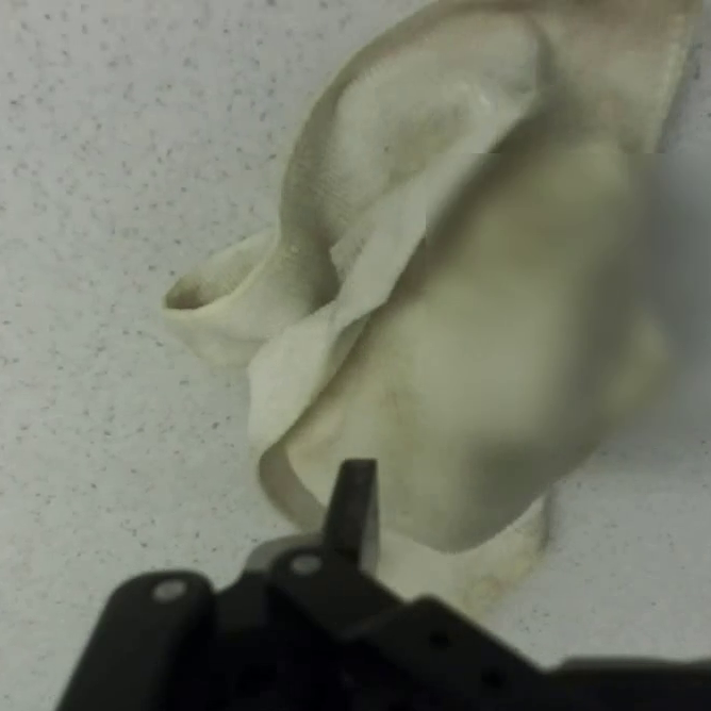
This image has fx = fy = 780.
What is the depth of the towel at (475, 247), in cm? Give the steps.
Physical size ≈ 13.3 cm
Opposite edges: (302, 127), (663, 378)
Size in the image = sqrt((663 - 302)^2 + (378 - 127)^2) = 440 px
Distance from the camera = focal length * physical size / size in the image = 780 * 13.3 / 440 = 23.6 cm
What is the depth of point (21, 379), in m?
0.27
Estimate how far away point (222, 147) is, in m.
0.23
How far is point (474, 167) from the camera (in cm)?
21.6
